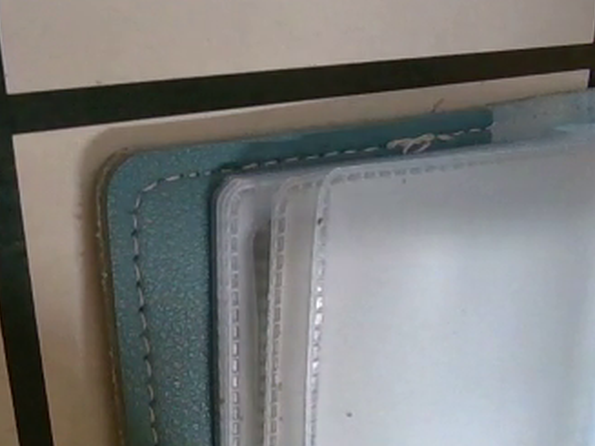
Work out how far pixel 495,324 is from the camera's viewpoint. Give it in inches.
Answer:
4.4 in.
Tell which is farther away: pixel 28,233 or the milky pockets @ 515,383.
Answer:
The milky pockets @ 515,383.
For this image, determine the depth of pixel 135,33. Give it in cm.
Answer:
7.7 cm.
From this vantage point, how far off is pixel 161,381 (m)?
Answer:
0.083 m.
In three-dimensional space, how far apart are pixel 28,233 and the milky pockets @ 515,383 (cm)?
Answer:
8.0 cm.
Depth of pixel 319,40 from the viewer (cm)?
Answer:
9.2 cm.
